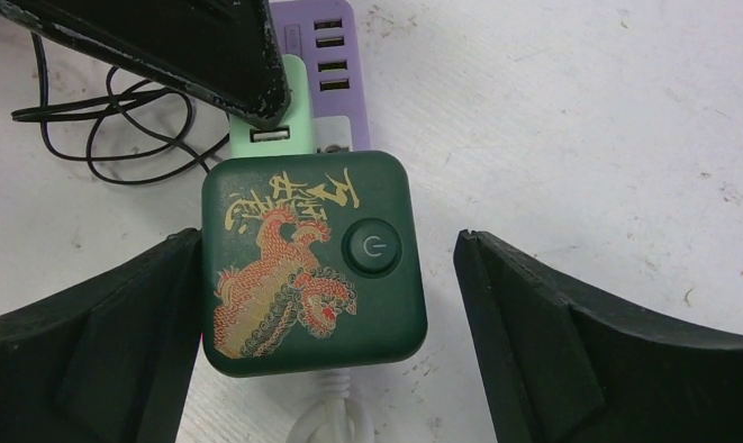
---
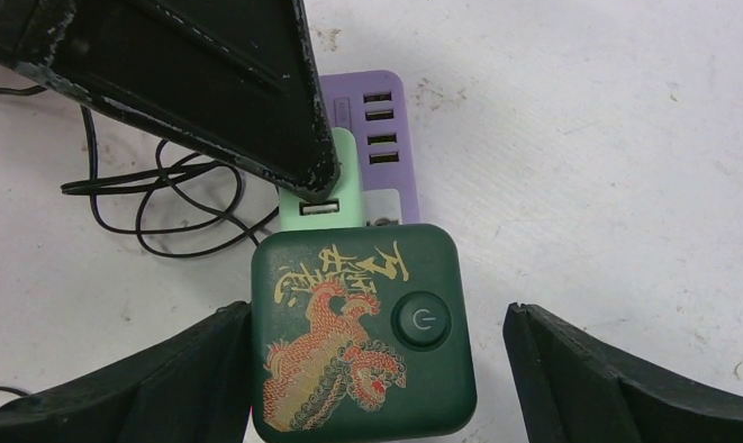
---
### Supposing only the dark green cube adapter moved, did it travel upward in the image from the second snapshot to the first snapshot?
Yes

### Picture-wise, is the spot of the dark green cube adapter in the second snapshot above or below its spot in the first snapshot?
Below

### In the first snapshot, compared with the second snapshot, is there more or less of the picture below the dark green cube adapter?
More

